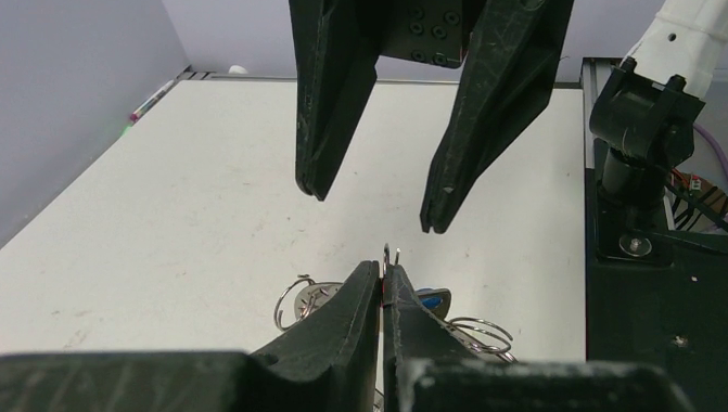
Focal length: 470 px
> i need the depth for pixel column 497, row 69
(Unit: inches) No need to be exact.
5 inches.
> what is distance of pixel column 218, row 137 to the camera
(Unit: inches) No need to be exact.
29 inches.
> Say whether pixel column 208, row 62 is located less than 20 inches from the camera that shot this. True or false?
False.
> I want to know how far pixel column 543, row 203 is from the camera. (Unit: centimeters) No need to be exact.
52 centimeters.
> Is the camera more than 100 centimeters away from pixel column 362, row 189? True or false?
False.
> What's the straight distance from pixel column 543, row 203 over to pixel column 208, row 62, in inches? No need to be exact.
29 inches.
